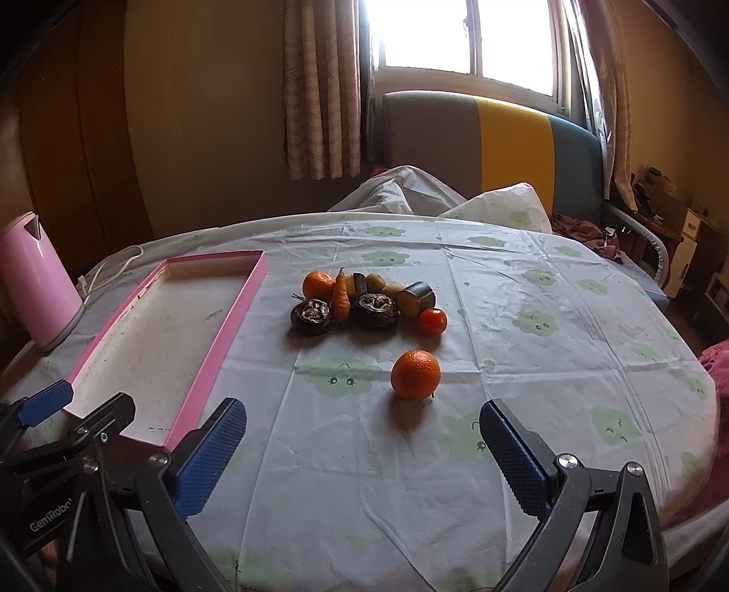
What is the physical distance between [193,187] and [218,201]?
0.185 metres

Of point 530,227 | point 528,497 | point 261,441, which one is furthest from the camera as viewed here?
point 530,227

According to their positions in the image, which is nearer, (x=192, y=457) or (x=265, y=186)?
(x=192, y=457)

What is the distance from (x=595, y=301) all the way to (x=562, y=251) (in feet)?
0.530

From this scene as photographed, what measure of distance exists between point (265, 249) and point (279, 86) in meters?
1.068

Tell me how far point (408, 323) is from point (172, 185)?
5.417 feet

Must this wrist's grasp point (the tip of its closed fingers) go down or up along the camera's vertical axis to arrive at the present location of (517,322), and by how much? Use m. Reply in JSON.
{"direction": "up", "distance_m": 0.031}

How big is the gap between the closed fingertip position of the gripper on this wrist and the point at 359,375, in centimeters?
10.9

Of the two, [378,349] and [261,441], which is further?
[378,349]

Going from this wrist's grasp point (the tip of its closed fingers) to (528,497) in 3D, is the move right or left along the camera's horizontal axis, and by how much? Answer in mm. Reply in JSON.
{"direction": "right", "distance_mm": 50}

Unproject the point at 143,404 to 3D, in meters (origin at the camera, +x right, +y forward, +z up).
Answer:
(-0.208, 0.197, -0.082)

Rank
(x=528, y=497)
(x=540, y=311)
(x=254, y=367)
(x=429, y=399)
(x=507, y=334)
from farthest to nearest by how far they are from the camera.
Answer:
(x=540, y=311), (x=507, y=334), (x=254, y=367), (x=429, y=399), (x=528, y=497)

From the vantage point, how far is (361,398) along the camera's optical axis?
21.8 cm

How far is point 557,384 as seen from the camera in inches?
8.41

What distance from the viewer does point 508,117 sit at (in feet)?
2.676

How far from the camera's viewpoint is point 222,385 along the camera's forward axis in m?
0.227

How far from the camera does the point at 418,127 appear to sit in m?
0.873

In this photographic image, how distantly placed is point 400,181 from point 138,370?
31.79 inches

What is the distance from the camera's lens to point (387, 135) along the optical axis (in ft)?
2.991

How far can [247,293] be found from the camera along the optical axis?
1.014 feet

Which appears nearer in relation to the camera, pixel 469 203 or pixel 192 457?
pixel 192 457

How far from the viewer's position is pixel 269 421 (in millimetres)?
200

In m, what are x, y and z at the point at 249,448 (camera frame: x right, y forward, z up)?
(-0.084, 0.181, -0.097)

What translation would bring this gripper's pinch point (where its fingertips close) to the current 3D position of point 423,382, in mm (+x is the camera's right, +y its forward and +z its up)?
(44, 69, -10)

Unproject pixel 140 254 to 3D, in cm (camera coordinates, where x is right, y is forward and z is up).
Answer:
(-49.3, 46.5, 14.0)

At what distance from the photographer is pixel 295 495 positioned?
0.154 m

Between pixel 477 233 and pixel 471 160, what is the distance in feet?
2.241
